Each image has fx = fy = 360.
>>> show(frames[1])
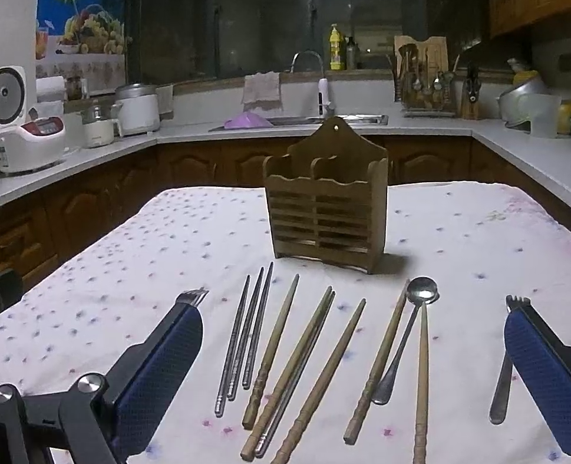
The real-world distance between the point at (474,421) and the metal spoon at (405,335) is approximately 0.119 m.
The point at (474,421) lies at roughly 0.215 m from the camera.
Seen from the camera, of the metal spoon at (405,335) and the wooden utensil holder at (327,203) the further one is the wooden utensil holder.
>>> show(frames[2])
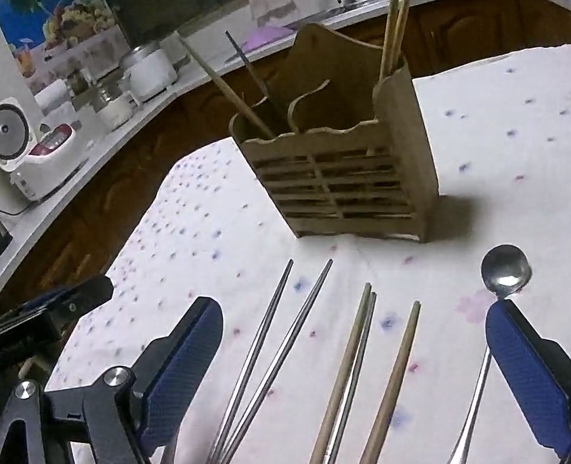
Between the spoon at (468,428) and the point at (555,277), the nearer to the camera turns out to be the spoon at (468,428).
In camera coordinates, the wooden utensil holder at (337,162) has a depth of 0.273 m.
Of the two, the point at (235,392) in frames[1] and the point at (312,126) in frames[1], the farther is the point at (312,126) in frames[1].
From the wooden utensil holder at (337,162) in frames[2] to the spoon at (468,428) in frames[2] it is 0.208 m.
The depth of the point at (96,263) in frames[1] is 0.522 m.
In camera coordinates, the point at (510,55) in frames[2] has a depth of 0.419 m.
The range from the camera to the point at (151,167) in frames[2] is 1.381 m.
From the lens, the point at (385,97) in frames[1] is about 1.785 m away.
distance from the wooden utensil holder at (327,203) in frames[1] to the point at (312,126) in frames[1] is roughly 1.130 m
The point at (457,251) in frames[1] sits 0.461 m from the camera.
